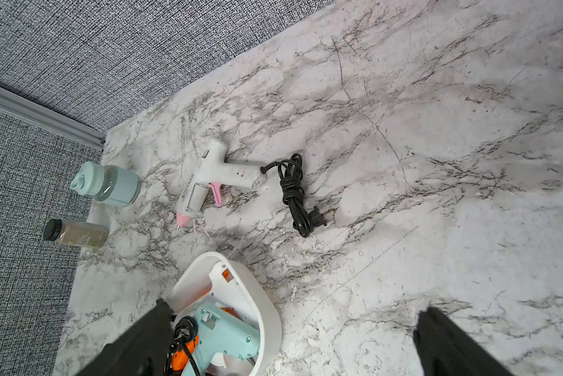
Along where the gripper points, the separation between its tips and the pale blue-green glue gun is 15.3 cm.
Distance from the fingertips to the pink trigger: 38.9 cm.
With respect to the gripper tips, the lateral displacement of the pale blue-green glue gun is 8.5 cm to the left.
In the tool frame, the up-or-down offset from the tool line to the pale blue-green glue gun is 23.2 cm down.
